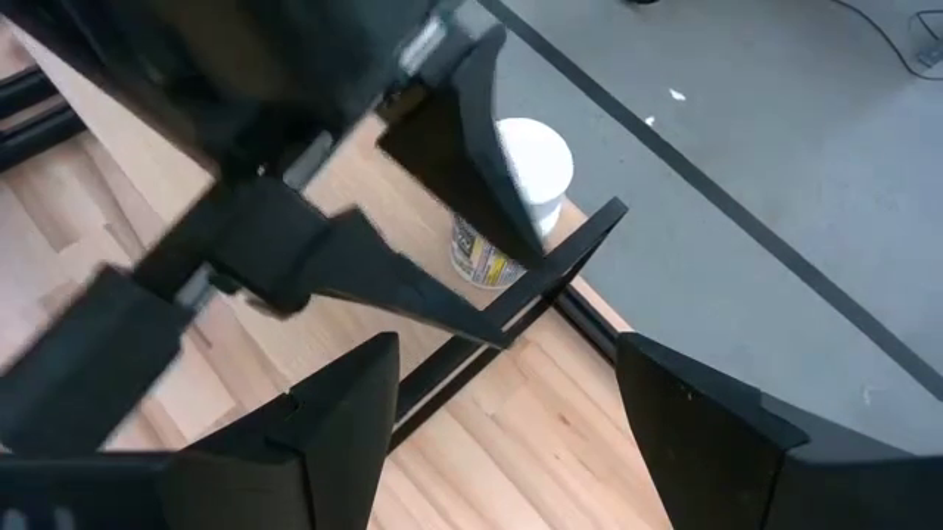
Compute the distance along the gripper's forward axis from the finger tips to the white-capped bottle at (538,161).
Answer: 4.4 inches forward.
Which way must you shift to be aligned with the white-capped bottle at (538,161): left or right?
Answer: The answer is right.
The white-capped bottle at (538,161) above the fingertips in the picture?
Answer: Yes.
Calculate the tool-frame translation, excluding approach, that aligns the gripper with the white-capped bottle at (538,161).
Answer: Go 0.8 inches right and 1.0 inches up.
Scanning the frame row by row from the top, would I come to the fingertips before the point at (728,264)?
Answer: No.
